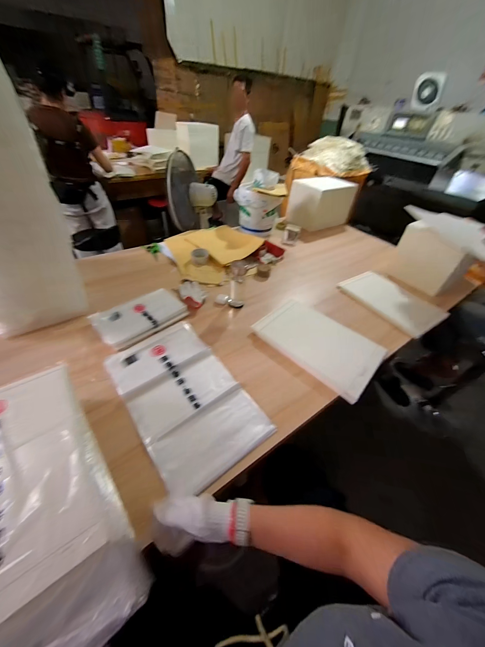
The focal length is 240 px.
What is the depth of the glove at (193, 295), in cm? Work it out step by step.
Opposite edges: (182, 282), (201, 306)
Real span ≈ 13.3 cm
Apparent span = √((201 − 182)² + (306 − 282)²) = 31 px
Depth = focal length × real span ÷ apparent span = 240 × 13.3 ÷ 31 = 103.0 cm
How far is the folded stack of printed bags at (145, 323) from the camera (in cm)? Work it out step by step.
Opposite edges: (99, 335), (183, 303)
Real span ≈ 34.6 cm
Apparent span = √((183 − 99)² + (335 − 303)²) = 90 px
Depth = focal length × real span ÷ apparent span = 240 × 34.6 ÷ 90 = 92.3 cm
